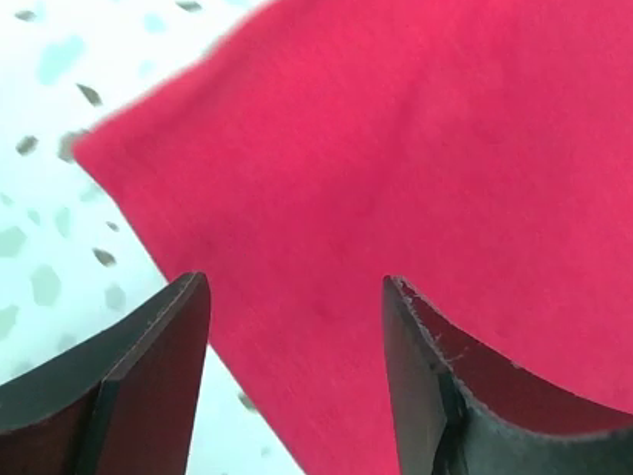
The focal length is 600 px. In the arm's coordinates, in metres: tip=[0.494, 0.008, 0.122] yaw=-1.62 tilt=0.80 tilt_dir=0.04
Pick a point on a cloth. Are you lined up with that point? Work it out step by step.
Cloth: pixel (529, 106)
Spot straight below the gripper: (327, 234)
Gap right in the image ≈ 0.083 m
Gap up in the image ≈ 0.053 m
Image right, in the arm's axes = (cos(yaw), sin(yaw)) = (cos(-1.62), sin(-1.62)) = (-0.049, -0.999)
Image up, in the arm's axes = (-sin(yaw), cos(yaw)) = (0.999, -0.049)
Move = gap right · image right + gap up · image up = 0.083 · (-0.049, -0.999) + 0.053 · (0.999, -0.049) = (0.049, -0.086) m
Goal = tip + move = (0.494, 0.008) + (0.049, -0.086) = (0.543, -0.078) m
Distance to move = √(0.049² + (-0.086)²) = 0.099 m
Lined up (within 0.02 m)? 0.099 ≥ 0.02, so no
